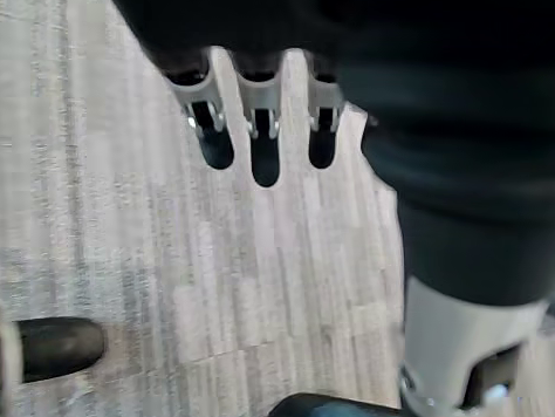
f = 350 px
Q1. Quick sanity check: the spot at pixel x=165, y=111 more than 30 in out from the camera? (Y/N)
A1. N

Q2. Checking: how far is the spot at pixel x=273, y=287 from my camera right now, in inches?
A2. 24.0 in

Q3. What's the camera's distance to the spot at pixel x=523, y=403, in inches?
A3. 40.6 in

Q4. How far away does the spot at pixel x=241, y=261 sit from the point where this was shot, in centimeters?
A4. 58.9 cm

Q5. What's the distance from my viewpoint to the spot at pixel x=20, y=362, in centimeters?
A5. 37.4 cm

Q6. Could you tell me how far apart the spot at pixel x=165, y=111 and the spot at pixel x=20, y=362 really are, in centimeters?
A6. 37.7 cm

